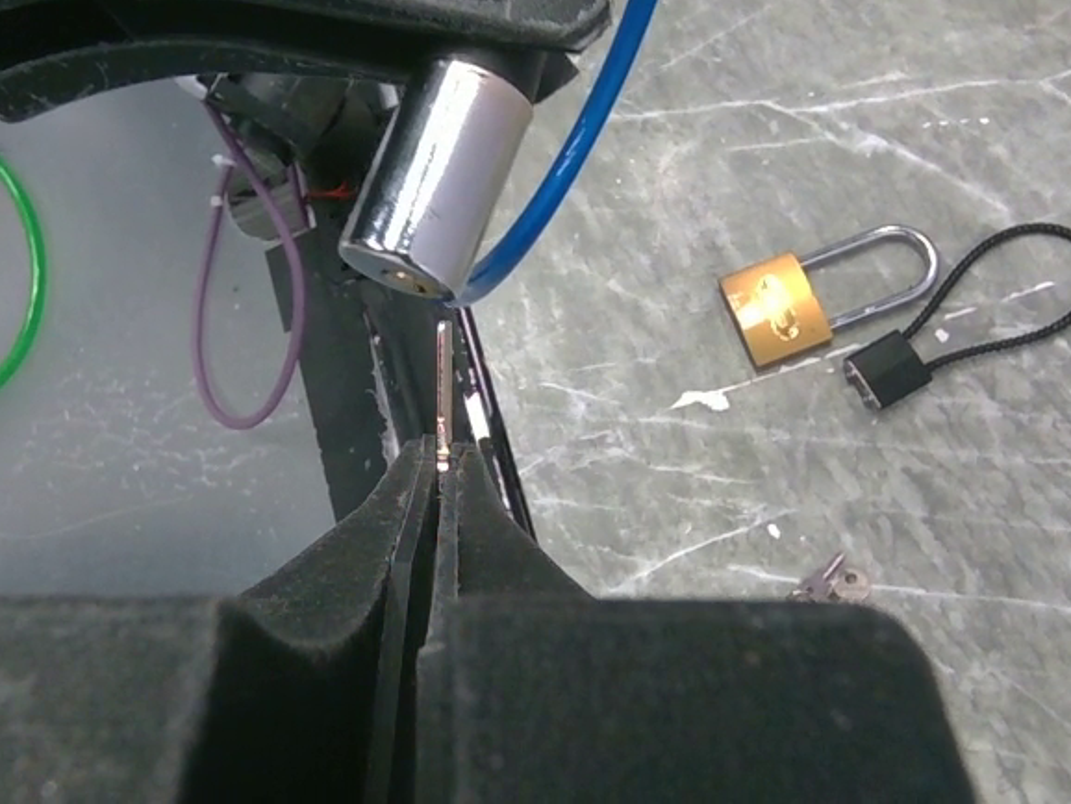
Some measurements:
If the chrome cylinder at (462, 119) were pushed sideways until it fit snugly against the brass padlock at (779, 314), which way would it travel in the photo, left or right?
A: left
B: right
B
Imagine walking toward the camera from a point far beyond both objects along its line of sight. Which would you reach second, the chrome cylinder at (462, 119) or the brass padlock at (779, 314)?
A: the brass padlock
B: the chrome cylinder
B
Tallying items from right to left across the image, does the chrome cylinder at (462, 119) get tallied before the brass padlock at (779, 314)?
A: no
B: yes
A
